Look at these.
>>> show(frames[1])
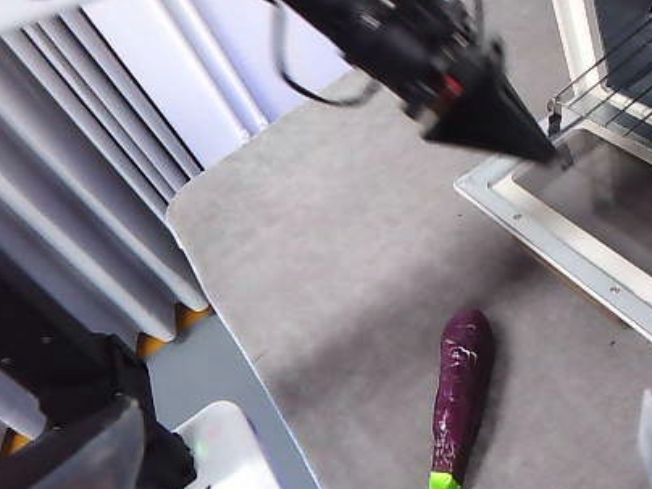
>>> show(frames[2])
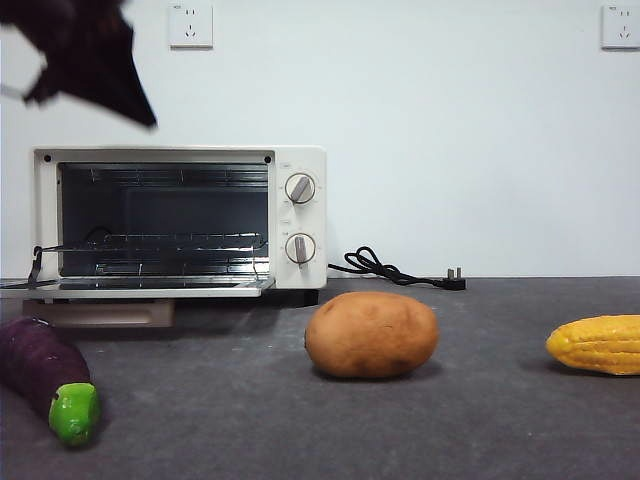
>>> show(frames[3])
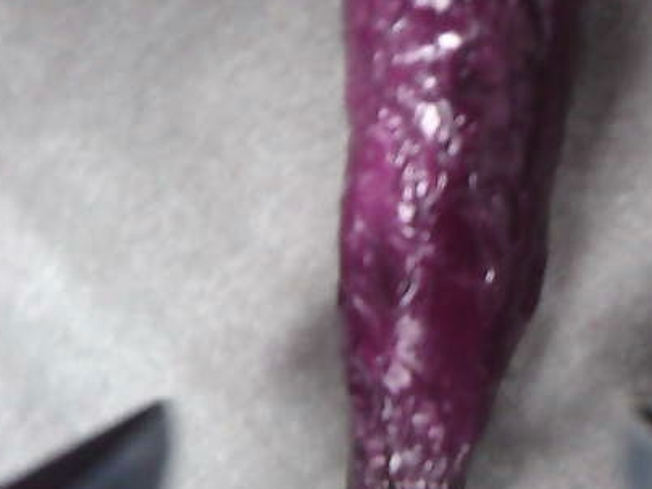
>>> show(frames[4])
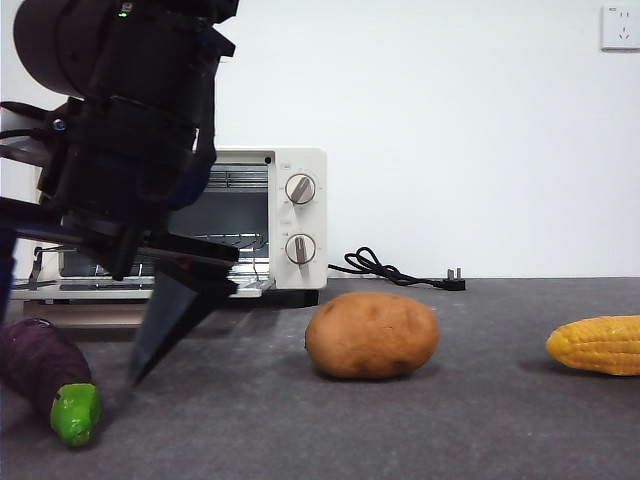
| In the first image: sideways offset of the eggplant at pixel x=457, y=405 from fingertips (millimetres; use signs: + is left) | -42 |
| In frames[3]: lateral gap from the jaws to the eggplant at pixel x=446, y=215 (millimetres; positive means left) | -5 |
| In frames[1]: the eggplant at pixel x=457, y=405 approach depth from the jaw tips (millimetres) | 379 |
